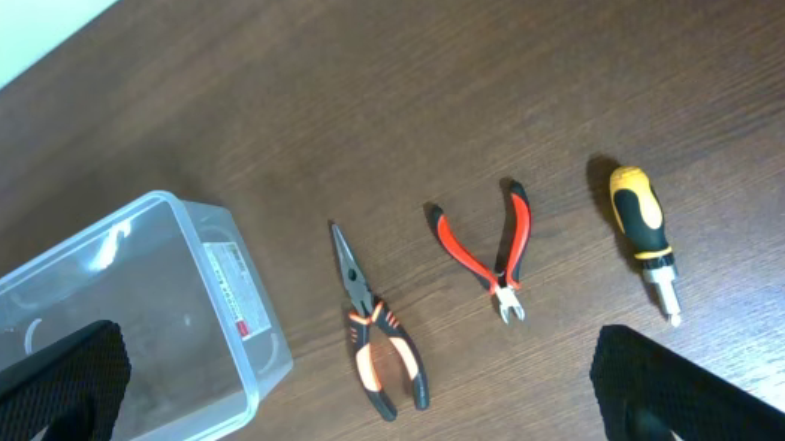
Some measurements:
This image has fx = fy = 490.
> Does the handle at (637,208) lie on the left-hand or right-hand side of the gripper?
Right.
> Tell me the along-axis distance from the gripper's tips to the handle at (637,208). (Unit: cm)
23.2 cm.
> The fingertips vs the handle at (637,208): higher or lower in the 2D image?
Lower.
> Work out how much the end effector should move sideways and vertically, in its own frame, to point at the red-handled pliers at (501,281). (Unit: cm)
11.2 cm to the right; 17.0 cm down.
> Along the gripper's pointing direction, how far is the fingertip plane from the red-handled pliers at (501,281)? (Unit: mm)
243 mm.
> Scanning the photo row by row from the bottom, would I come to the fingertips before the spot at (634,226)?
Yes.
